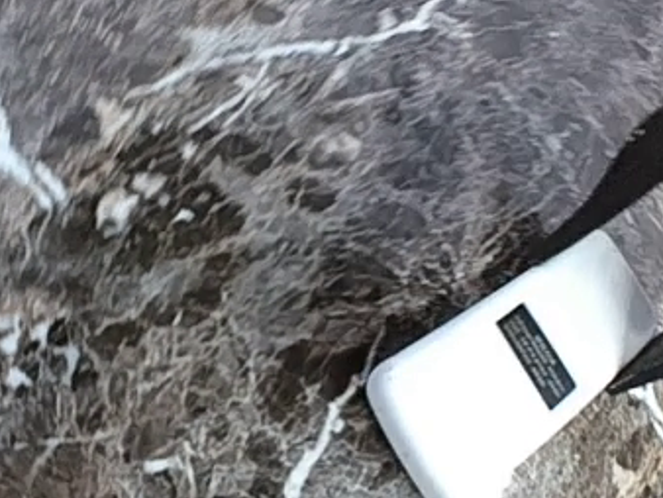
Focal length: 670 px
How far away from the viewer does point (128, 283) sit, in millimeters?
202mm
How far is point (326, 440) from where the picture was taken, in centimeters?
20.9cm
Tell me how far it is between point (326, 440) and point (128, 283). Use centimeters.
8.0cm
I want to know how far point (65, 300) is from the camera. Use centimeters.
19.2cm
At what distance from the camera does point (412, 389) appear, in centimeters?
20.8cm
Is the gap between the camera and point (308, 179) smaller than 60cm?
yes
